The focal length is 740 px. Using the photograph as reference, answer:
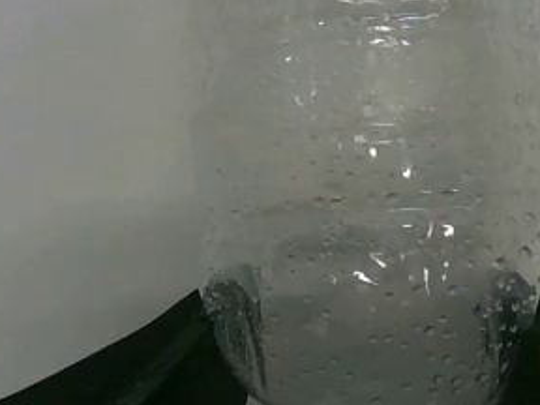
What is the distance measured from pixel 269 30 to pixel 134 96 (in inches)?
2.51

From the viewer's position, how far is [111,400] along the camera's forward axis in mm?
87

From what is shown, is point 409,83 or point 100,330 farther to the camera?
point 100,330

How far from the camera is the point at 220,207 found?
4.56 inches

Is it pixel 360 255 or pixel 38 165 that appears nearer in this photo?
pixel 360 255

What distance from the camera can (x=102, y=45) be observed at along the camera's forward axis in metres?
0.175

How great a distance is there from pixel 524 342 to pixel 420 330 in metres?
0.017

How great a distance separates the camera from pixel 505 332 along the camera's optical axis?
10.6 cm

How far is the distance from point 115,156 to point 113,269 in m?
0.025

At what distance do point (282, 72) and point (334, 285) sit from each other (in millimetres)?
33

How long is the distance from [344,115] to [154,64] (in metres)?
0.075

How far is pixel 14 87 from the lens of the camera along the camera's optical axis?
180 millimetres

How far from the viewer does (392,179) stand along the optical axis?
4.11 inches

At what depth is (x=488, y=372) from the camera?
0.340 ft

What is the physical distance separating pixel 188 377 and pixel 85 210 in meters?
0.072

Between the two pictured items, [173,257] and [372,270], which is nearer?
[372,270]

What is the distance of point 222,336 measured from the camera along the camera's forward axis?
117 millimetres

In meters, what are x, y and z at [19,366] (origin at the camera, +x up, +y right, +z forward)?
(-0.035, -0.053, 0.169)

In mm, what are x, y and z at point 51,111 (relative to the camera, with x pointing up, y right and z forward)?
(21, -48, 176)

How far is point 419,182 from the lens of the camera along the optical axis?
0.344 feet

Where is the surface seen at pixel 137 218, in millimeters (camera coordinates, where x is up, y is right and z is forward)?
(-3, -28, 166)
